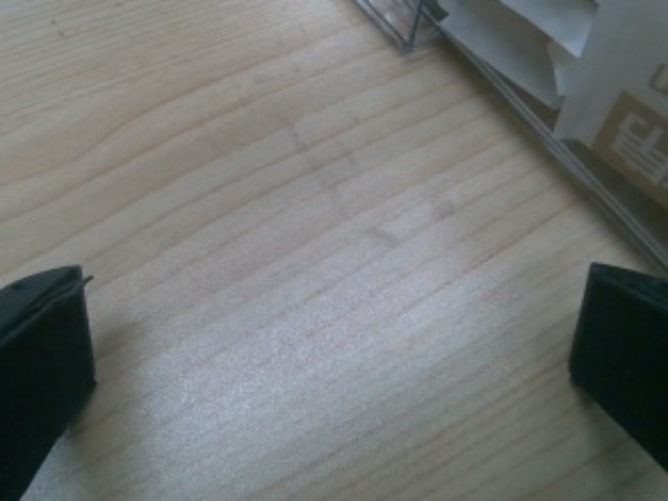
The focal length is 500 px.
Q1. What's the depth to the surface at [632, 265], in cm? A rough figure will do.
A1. 15 cm.

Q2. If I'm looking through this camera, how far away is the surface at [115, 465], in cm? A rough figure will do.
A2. 11 cm.

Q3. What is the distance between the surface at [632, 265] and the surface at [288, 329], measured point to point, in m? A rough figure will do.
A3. 0.10 m.

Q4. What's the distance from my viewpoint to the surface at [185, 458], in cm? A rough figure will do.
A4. 11 cm.

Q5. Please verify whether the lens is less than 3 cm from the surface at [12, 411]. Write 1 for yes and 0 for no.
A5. 0

